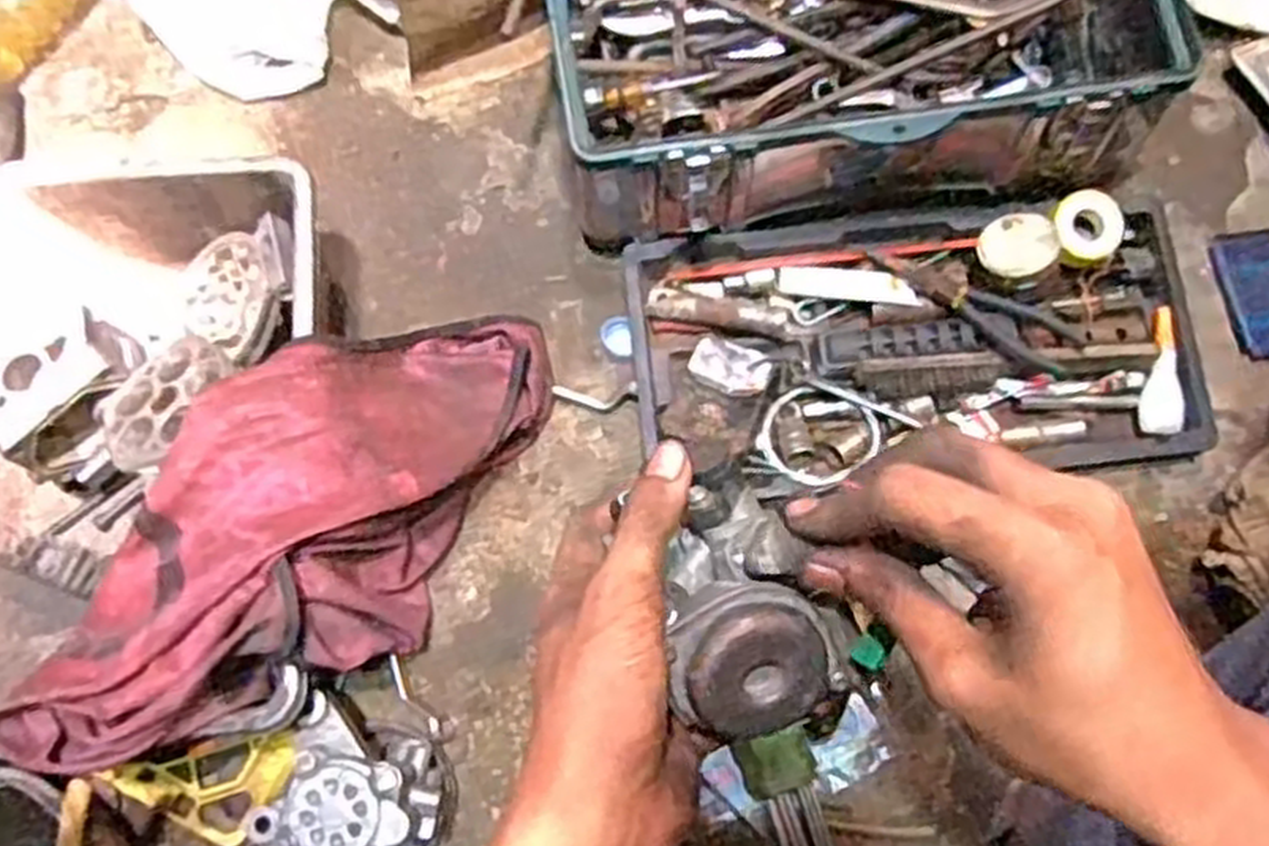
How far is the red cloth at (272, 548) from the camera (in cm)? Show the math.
Edges: (0, 741), (539, 330)
Physical size ≈ 45.9 cm
Size in pixels = sqrt((539 - 0)^2 + (741 - 330)^2) = 678 px
Focal length ≈ 1020 px
Distance = focal length * physical size / size in pixels = 1020 * 45.9 / 678 = 69.1 cm
